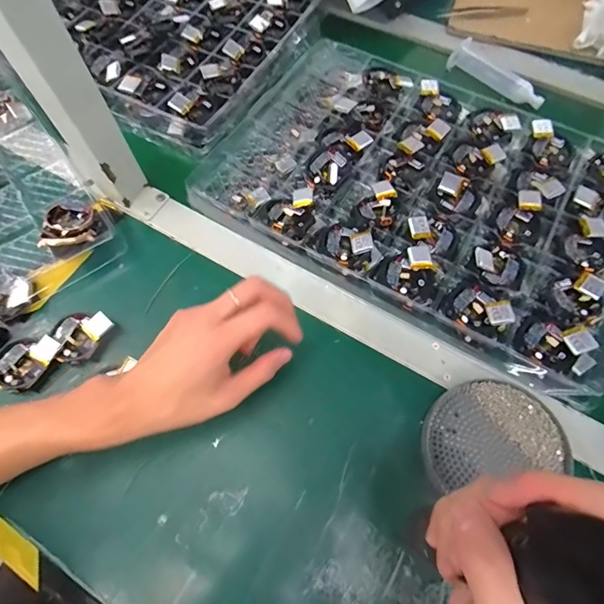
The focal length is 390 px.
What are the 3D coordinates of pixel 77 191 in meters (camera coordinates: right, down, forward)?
(-0.243, -0.119, 0.423)

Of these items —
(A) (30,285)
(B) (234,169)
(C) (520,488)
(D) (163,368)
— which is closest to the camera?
(C) (520,488)

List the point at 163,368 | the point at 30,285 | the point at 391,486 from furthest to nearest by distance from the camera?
the point at 30,285 > the point at 391,486 > the point at 163,368

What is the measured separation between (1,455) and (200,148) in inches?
14.38

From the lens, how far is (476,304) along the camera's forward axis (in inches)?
14.27

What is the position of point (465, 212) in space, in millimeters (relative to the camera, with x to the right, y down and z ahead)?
(174, -96, 417)

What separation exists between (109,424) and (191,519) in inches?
4.28

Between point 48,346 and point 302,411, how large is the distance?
243mm

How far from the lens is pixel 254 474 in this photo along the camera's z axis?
0.331 m

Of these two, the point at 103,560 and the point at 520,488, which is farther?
the point at 103,560

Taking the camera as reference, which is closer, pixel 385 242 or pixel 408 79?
pixel 385 242

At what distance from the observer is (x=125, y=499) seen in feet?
1.055

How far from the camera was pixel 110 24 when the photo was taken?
1.787 ft

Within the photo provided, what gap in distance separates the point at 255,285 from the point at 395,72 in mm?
386

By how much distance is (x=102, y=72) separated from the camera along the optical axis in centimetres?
50.5

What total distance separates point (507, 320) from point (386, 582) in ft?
0.775

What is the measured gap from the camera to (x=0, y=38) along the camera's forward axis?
322 mm

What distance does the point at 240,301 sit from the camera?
0.287m

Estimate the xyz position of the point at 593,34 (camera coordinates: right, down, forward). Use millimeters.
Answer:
(391, -360, 526)

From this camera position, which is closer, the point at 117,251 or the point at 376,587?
the point at 376,587

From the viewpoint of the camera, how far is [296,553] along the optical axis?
30.6 centimetres

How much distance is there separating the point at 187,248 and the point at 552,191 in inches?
15.57

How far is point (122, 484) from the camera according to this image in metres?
0.326
